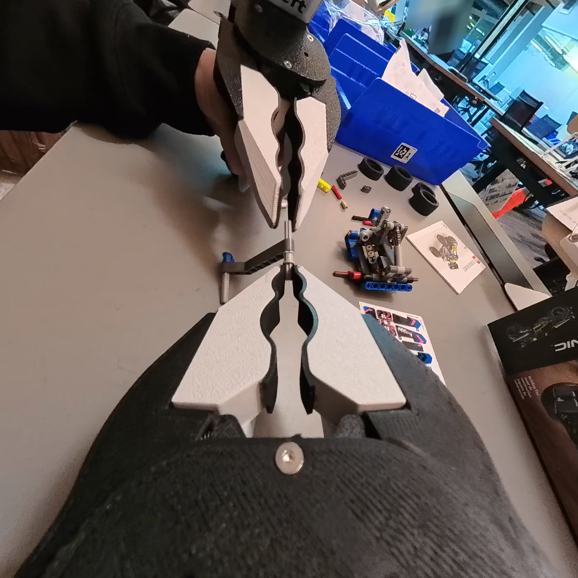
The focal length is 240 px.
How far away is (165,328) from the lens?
0.154 meters

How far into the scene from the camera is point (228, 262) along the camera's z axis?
188mm

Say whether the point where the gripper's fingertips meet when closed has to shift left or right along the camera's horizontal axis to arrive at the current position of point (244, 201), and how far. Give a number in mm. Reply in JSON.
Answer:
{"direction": "left", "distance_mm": 46}

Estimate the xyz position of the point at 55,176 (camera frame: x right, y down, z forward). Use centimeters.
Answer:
(-17.1, -8.2, 17.7)

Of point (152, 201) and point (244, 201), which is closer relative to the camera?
point (152, 201)

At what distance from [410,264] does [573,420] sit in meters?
0.202

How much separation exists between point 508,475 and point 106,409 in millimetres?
302

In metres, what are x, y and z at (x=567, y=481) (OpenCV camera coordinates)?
(0.234, 0.162, 0.204)

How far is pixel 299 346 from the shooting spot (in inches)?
7.36

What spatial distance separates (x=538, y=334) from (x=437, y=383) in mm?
290

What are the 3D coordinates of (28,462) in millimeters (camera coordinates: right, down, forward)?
(-111, 74, 104)

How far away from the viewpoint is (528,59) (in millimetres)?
4181

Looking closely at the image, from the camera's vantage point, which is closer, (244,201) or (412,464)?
(412,464)

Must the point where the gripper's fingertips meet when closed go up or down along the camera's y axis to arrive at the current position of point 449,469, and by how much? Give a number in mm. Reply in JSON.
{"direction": "down", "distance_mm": 53}

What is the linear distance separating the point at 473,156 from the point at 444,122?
0.374 ft

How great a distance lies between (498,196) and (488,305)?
261.2cm

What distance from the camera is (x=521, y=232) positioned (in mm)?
3282

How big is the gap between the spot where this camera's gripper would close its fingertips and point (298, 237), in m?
0.110

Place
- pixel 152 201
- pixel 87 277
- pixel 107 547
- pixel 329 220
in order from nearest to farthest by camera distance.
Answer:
1. pixel 107 547
2. pixel 87 277
3. pixel 152 201
4. pixel 329 220

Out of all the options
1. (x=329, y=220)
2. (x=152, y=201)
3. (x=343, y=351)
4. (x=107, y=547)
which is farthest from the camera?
(x=329, y=220)

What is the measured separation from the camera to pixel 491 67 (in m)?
4.443

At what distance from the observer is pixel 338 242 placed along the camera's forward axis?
0.913 feet

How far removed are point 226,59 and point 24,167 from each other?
939 mm

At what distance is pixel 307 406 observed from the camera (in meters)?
0.151

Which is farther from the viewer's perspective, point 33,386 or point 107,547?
point 33,386

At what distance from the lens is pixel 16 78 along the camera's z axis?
178 millimetres

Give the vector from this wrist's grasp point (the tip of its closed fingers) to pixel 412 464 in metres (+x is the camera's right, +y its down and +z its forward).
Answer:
(0.025, 0.050, -0.104)
